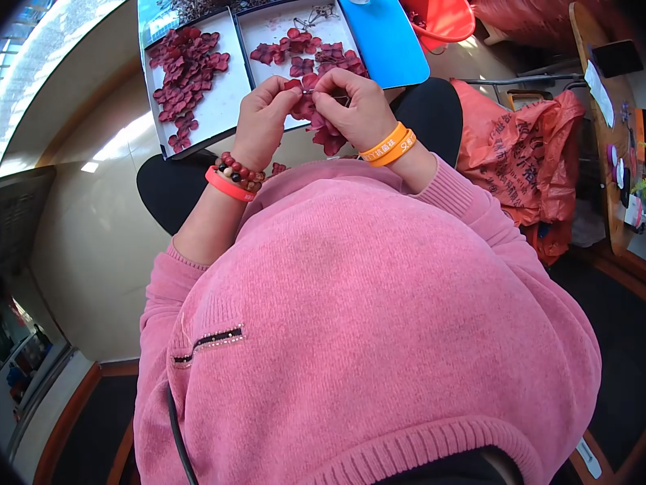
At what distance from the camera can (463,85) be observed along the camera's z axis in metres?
0.622

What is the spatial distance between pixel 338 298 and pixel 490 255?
0.369ft

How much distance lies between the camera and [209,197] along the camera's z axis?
0.829 ft

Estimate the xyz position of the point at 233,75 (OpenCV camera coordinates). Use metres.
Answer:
(-0.174, -0.328, 0.381)

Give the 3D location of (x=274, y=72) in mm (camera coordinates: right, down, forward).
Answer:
(-94, -331, 391)

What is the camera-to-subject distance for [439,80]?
1.351ft

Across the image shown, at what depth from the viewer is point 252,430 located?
98 millimetres

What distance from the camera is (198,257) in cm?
25.5

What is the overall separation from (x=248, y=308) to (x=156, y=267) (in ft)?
0.664

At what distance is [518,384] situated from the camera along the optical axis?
0.093 meters

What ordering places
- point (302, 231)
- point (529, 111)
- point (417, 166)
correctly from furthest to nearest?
1. point (529, 111)
2. point (417, 166)
3. point (302, 231)

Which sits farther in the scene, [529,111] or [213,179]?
[529,111]

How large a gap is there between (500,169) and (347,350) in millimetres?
719

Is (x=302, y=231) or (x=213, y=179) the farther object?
(x=213, y=179)

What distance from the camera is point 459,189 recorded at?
0.245 metres

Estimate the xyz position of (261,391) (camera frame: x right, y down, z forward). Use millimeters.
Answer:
(-32, 78, 110)

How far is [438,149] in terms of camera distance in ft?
1.385

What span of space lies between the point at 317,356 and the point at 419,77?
54.6 cm

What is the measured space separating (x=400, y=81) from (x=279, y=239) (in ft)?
1.510

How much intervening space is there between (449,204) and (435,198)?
0.063 feet

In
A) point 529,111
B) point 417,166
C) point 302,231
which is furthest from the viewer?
point 529,111

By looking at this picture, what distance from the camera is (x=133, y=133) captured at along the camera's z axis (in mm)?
793
